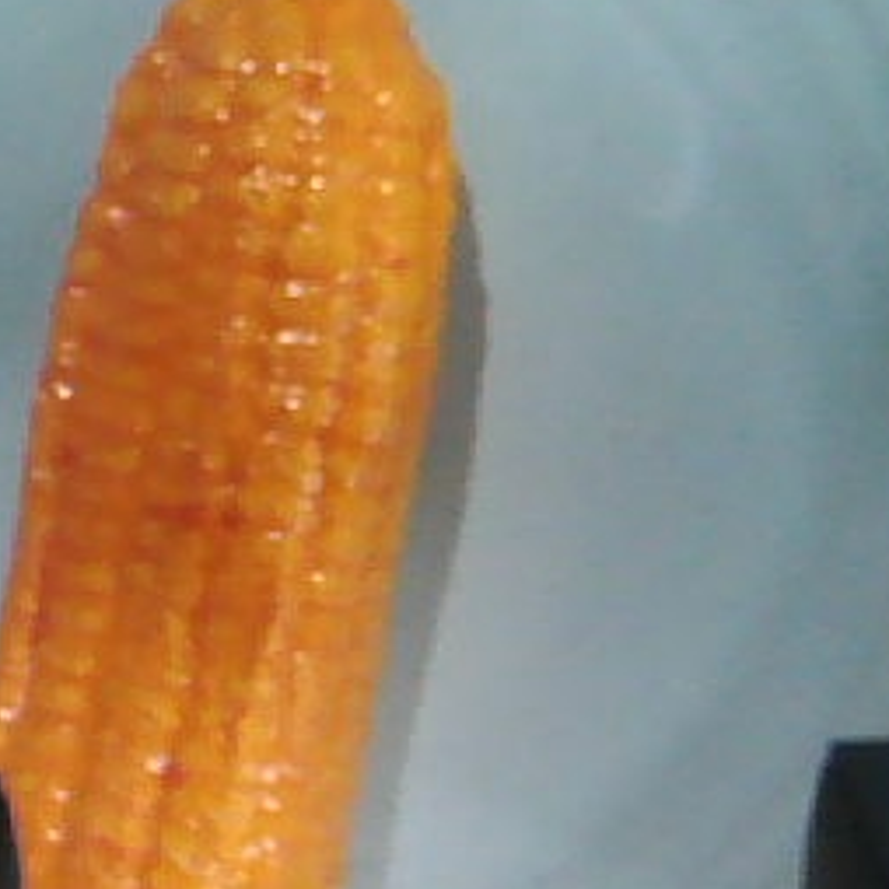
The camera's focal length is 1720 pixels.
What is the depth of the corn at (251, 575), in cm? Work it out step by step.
Physical size ≈ 3.9 cm
Opposite edges: (19, 534), (391, 601)
Size in pixels = √((391 − 19)² + (601 − 534)²) = 378 px
Depth = focal length × physical size ÷ size in pixels = 1720 × 3.9 ÷ 378 = 17.7 cm
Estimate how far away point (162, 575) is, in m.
0.169
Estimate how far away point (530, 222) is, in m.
0.197
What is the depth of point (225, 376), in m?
0.168
